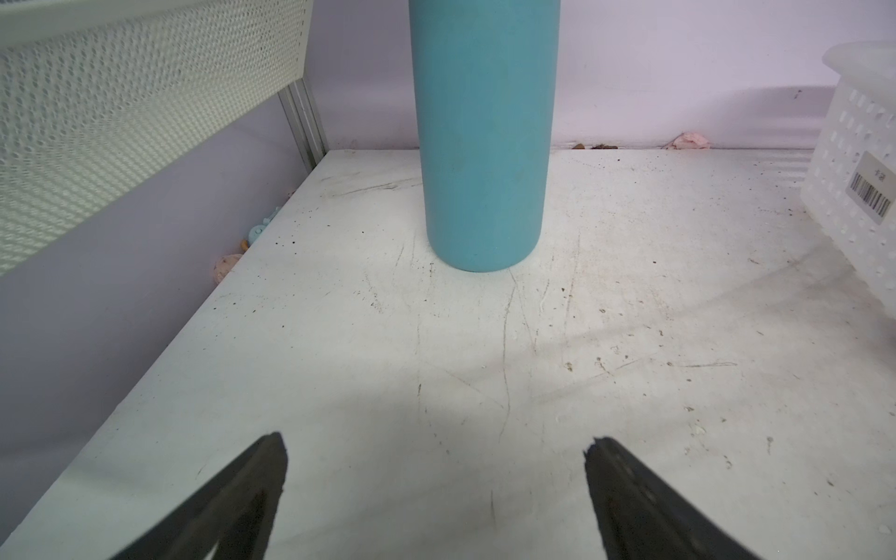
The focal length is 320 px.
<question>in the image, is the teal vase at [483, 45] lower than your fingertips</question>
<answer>No.</answer>
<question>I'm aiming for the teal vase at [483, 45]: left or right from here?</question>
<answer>From what I can see, right.</answer>
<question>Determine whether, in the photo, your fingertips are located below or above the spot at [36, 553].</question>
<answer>In the photo, the fingertips are above the spot at [36, 553].</answer>
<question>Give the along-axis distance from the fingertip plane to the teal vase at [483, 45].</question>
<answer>0.127 m.</answer>
